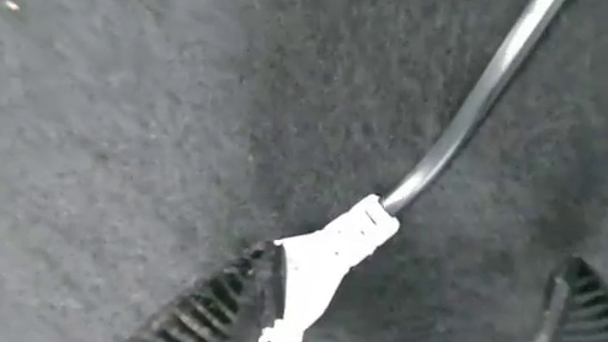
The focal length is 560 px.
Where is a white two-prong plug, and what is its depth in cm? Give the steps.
Position in the image: (321, 263)
Endpoints: (280, 239), (337, 288)
Span in pixels = √((337 − 280)² + (288 − 239)²) = 75 px
True span ≈ 1.8 cm
Depth = focal length × true span ÷ span in pixels = 560 × 1.8 ÷ 75 = 13.4 cm
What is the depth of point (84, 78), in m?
0.112
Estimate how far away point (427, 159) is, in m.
0.116
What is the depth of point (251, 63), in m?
0.108
